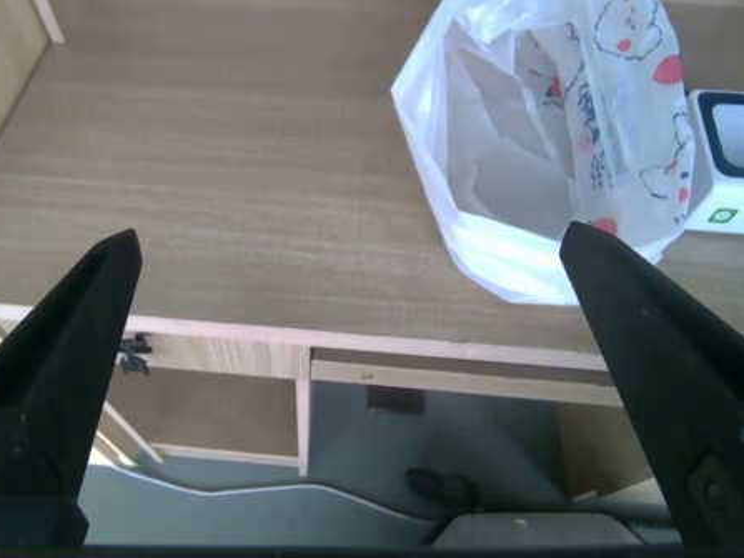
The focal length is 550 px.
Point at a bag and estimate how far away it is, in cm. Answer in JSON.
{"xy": [556, 125], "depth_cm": 51.9}
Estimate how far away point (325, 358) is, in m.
0.50
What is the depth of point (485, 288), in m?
0.43
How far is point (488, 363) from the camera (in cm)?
49.1
